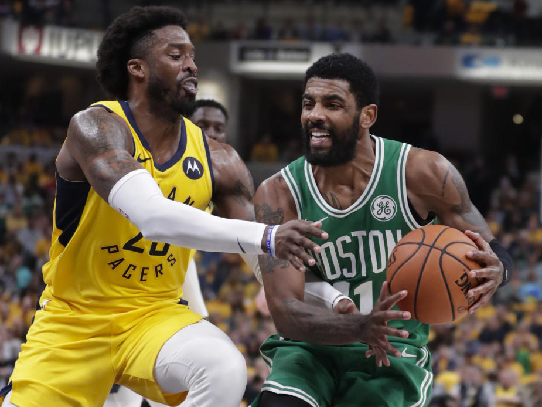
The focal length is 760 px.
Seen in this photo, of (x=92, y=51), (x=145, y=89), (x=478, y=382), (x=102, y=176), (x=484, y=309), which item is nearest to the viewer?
(x=102, y=176)

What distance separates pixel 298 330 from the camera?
3.31m

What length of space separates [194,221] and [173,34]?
1164 mm

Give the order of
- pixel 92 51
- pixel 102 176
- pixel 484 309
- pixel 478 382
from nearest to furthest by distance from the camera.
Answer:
pixel 102 176, pixel 478 382, pixel 484 309, pixel 92 51

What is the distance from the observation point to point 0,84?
19.9m

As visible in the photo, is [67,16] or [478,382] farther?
[67,16]

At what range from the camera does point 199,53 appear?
1734 centimetres

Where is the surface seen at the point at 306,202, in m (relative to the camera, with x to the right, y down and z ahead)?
(0.17, -0.01, 3.64)

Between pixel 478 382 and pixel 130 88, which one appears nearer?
pixel 130 88

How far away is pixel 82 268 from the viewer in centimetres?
336

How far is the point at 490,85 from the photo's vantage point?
59.5 ft

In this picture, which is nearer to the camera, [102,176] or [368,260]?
[102,176]

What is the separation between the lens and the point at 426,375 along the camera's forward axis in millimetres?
3598

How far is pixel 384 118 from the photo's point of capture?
68.4 ft

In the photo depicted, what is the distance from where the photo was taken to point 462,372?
8868 millimetres

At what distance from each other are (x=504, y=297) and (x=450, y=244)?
27.5 ft

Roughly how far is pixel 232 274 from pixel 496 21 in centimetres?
935

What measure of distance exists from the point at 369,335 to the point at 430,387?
82 centimetres

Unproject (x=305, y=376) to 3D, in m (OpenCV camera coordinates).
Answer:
(0.15, 0.77, 3.38)

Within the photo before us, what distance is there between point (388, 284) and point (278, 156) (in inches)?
583

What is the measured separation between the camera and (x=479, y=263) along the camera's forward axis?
316 centimetres

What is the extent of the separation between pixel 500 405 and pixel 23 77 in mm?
15449

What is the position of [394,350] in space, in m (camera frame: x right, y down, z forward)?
(0.49, 0.58, 3.00)
